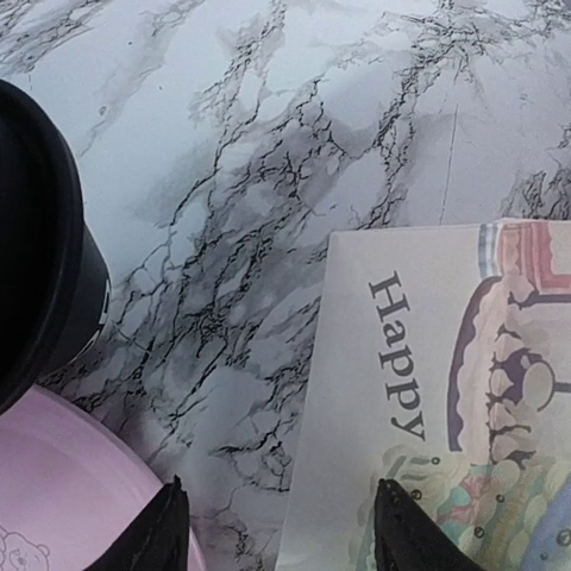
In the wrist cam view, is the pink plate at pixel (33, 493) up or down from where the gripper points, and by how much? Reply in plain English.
6.1cm down in the tool frame.
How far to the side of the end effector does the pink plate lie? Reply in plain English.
11.6cm left, approximately.
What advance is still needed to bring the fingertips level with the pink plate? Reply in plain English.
Around 3.4cm to go.
